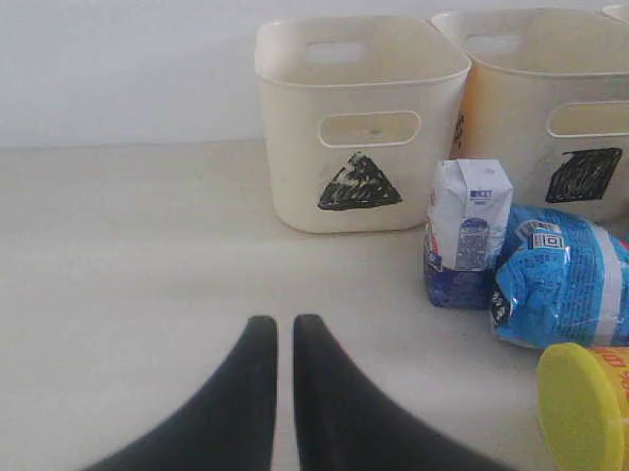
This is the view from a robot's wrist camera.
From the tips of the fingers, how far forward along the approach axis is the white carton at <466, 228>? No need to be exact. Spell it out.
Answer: twenty-two centimetres
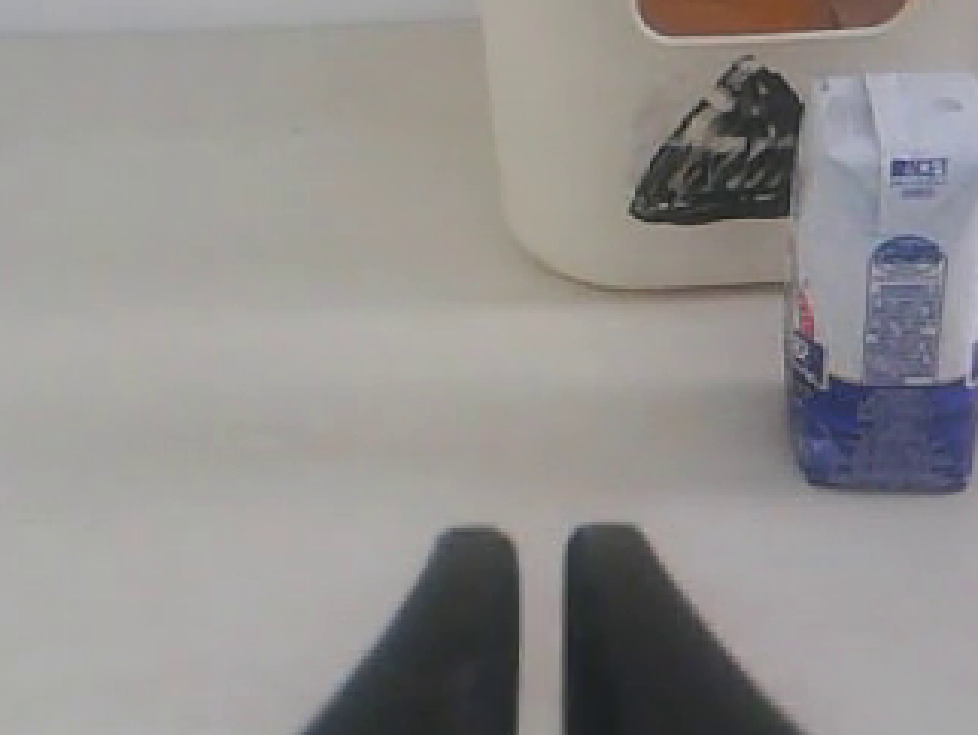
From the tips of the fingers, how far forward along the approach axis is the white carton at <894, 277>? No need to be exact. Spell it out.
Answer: twenty-four centimetres
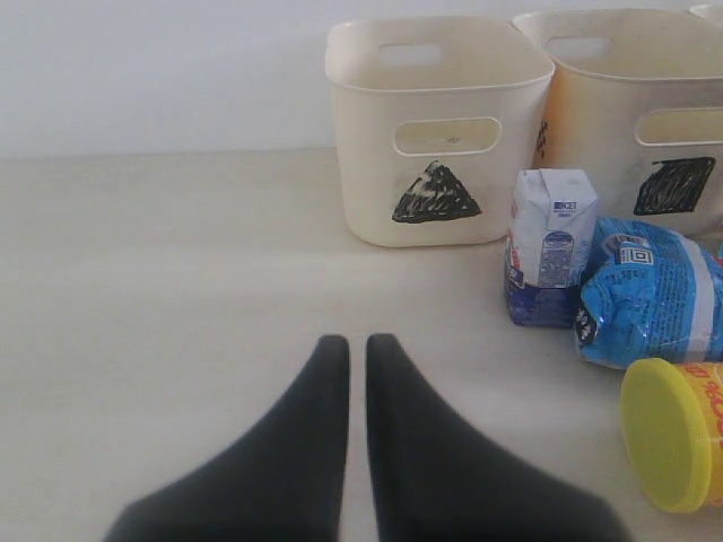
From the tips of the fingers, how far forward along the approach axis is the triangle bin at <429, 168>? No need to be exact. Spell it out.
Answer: thirty-three centimetres
